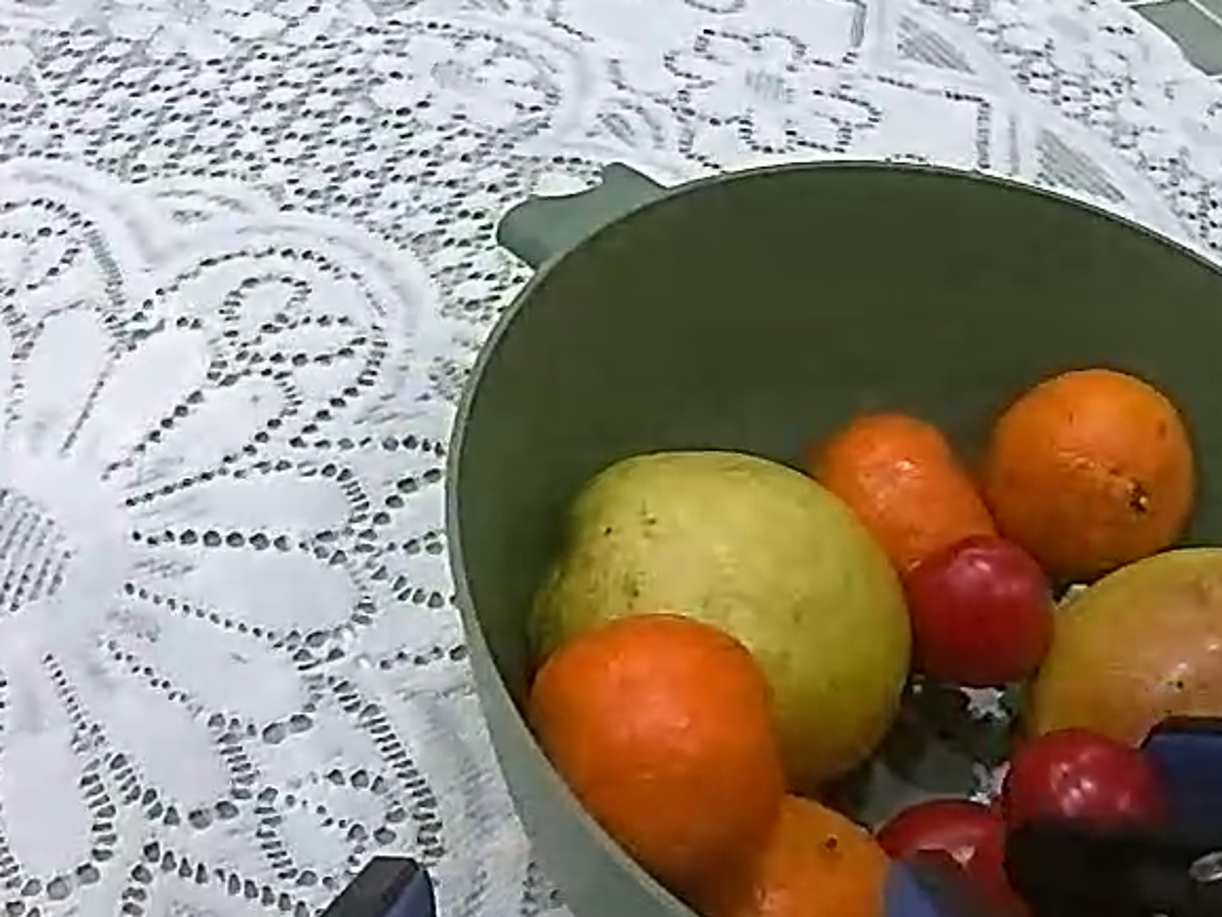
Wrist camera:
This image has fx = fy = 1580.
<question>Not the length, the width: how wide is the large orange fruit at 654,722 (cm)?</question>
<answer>3.4</answer>
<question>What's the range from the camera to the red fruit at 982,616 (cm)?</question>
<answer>29.3</answer>
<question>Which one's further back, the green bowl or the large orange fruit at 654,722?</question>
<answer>green bowl</answer>
